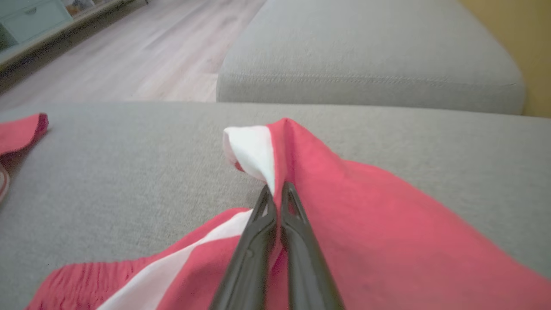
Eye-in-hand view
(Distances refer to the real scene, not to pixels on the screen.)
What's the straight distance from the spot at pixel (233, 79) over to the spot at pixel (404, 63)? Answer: 11.7 in
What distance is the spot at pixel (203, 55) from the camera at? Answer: 49.9 in
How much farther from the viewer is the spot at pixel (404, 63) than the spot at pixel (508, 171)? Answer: 6.9 in
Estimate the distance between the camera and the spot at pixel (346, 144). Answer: 7.5 in
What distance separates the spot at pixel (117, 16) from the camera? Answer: 85.6 in
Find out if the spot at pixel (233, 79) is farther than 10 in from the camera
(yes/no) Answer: yes
